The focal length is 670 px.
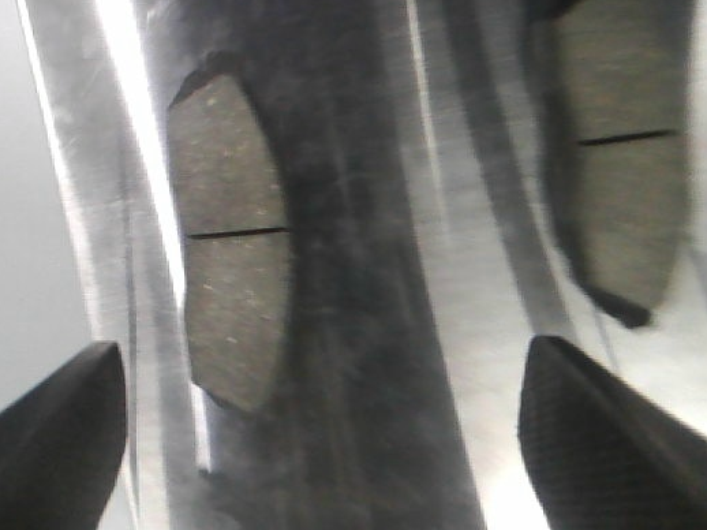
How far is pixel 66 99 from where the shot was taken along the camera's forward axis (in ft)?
0.685

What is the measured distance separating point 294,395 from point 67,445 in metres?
0.138

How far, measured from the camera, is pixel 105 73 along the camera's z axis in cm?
20.7

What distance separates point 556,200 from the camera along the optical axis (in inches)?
8.55

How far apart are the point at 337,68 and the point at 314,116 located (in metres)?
0.017

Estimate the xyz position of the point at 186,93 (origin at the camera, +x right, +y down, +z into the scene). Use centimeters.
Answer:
(-5.2, -5.3, 20.7)

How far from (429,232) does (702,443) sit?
141mm

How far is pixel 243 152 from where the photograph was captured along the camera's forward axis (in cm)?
20.7

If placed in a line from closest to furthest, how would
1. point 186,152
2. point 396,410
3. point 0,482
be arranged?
1. point 0,482
2. point 186,152
3. point 396,410

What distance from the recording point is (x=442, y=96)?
0.709ft

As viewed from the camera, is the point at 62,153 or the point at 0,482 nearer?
the point at 0,482

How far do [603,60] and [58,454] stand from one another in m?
0.190

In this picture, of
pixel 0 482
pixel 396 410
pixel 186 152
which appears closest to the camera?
pixel 0 482

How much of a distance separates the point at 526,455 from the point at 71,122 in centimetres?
16.8

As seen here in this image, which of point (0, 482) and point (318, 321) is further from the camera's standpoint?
point (318, 321)

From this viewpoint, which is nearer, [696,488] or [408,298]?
[696,488]

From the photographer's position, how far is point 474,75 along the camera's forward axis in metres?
0.216

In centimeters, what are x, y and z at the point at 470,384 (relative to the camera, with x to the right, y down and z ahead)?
(3.8, 3.9, 22.8)

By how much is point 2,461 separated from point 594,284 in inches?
7.16

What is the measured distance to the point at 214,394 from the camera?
0.712ft

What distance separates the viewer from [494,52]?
0.216m

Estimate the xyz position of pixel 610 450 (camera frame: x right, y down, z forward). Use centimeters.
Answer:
(3.2, 2.3, 8.7)

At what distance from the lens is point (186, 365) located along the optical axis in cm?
22.0
